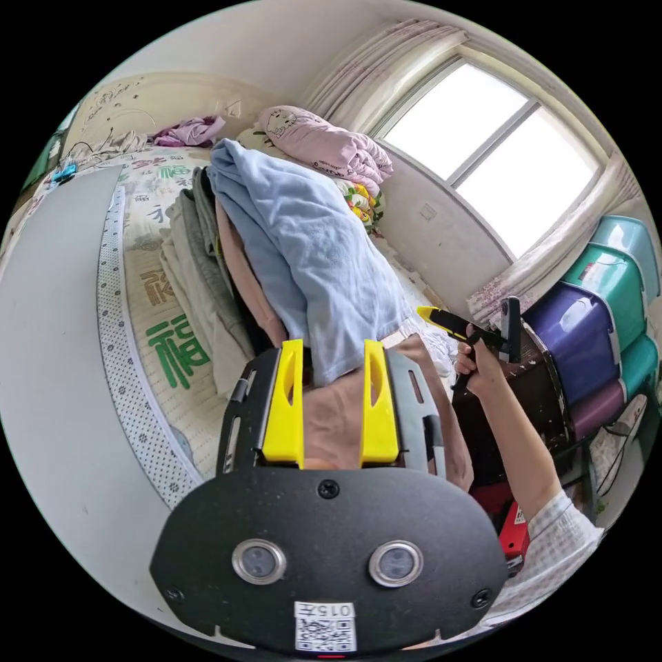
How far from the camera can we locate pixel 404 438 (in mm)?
64

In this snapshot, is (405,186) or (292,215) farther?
(405,186)

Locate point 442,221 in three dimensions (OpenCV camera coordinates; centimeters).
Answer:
(75.8, -80.7, 107.8)

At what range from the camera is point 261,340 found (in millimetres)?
247

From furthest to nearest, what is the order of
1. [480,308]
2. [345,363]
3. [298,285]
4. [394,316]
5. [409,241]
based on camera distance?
[409,241] → [480,308] → [394,316] → [345,363] → [298,285]

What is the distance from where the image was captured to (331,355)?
0.24 meters

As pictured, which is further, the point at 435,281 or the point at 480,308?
the point at 435,281

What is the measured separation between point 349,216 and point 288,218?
0.335ft

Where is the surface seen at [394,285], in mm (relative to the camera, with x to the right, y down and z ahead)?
(123, -104, 371)

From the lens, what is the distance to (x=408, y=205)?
3.752ft

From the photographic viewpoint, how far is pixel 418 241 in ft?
4.03

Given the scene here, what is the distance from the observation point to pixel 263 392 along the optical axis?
8.1cm

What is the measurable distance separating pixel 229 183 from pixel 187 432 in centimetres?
35.4

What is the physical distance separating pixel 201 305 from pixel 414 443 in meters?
0.32

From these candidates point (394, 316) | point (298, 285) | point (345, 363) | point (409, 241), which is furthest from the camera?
point (409, 241)

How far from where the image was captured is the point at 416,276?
1.23m

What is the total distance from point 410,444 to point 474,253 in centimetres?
148.5

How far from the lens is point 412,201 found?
1117 mm

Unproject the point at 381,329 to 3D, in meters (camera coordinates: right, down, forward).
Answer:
(0.082, -0.014, 0.325)

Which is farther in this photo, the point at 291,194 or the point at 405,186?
the point at 405,186

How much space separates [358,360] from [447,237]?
1.35m

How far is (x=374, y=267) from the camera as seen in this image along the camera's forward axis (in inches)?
11.89

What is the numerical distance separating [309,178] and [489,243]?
4.440ft
